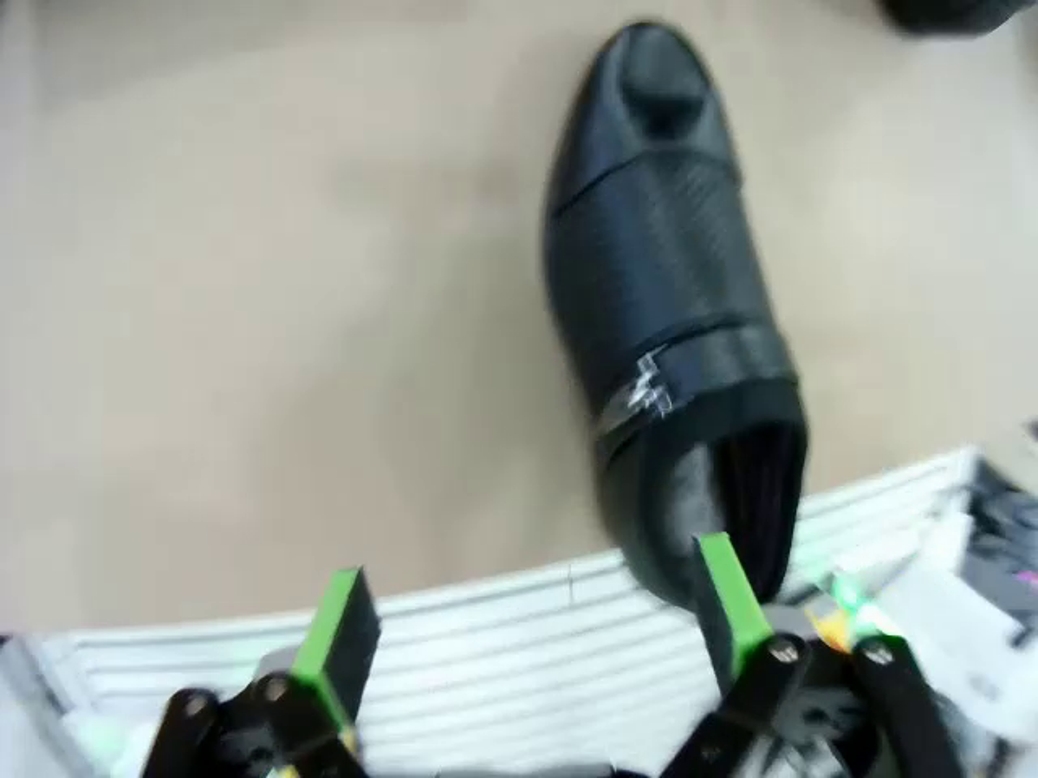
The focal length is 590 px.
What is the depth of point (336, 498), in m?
0.27
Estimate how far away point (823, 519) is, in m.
0.54
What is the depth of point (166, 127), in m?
0.20
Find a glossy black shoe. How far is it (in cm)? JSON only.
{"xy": [657, 295], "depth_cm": 21.3}
